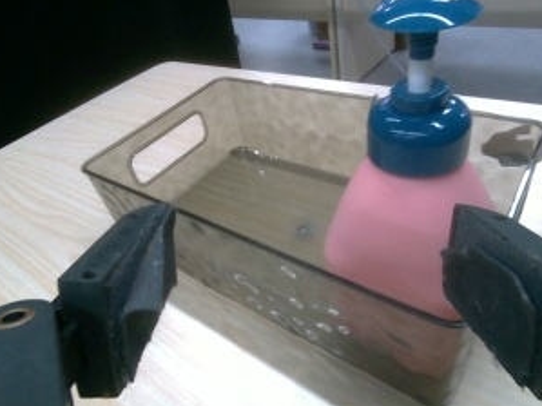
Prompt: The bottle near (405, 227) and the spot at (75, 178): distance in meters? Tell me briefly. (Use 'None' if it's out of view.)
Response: Straight line: 0.379 m.

